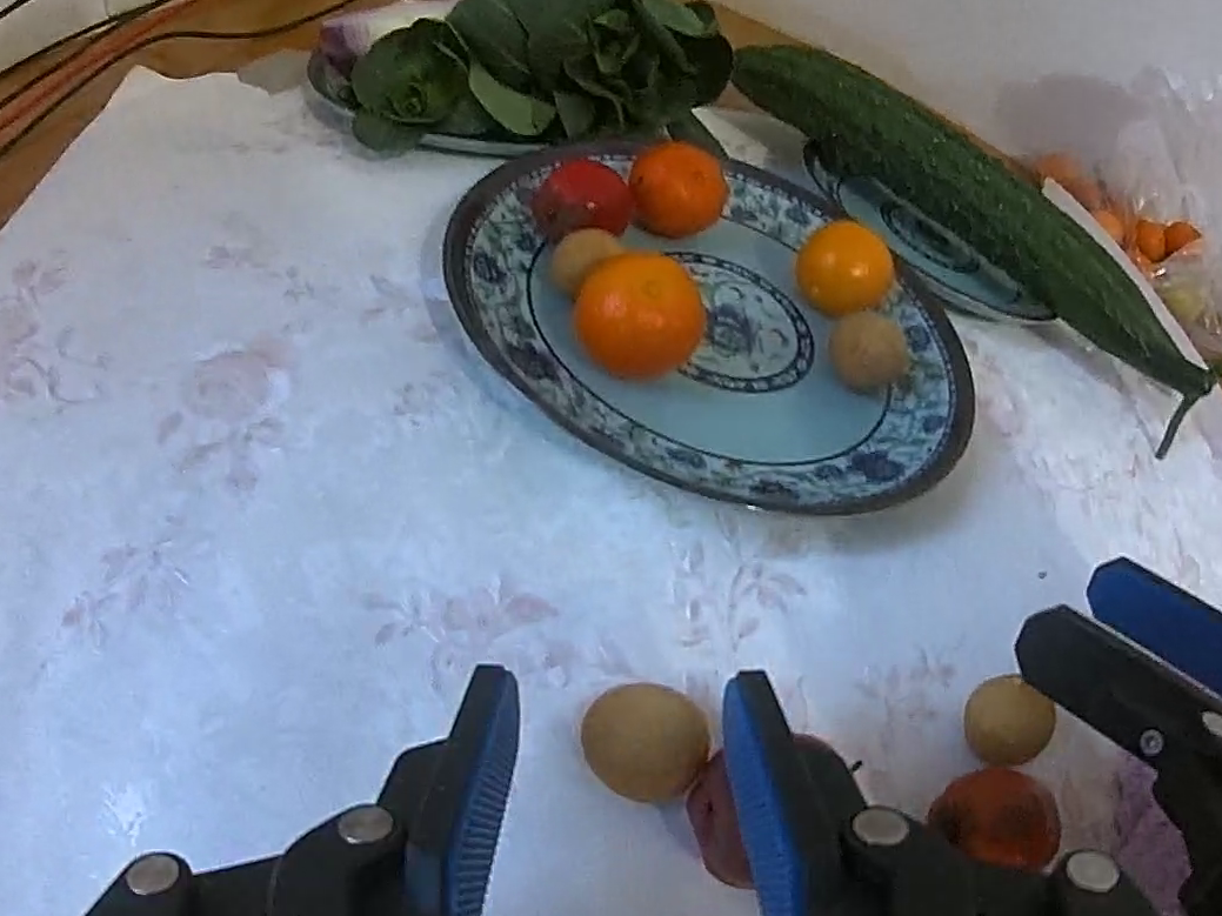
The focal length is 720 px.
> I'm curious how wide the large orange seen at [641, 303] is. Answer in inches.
That'd be about 1.4 inches.
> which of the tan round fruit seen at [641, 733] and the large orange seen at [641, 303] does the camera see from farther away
The large orange, by depth.
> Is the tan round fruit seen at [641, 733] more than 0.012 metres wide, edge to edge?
Yes.
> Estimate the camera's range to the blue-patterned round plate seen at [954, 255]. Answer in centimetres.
The camera is 30.7 centimetres from the blue-patterned round plate seen at [954, 255].
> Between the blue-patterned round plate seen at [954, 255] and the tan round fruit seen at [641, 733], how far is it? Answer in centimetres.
They're about 29.0 centimetres apart.
